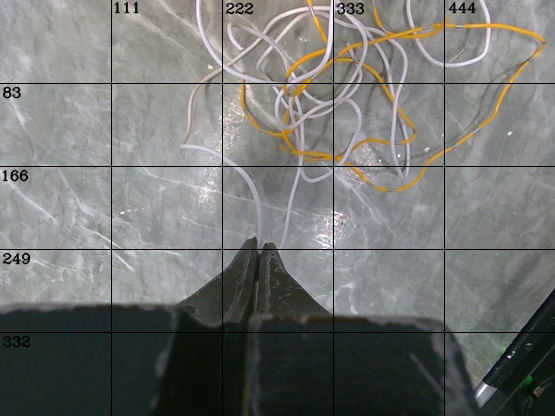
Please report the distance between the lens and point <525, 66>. about 17.2 centimetres
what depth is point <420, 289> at about 21.5 centimetres
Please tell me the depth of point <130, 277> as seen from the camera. about 22.2 centimetres
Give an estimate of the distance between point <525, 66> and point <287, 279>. about 17.2 centimetres
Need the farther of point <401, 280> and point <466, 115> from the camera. point <401, 280>
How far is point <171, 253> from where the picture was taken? about 21.5 centimetres
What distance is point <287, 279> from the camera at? about 10.0 centimetres
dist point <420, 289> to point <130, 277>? about 18.8 centimetres
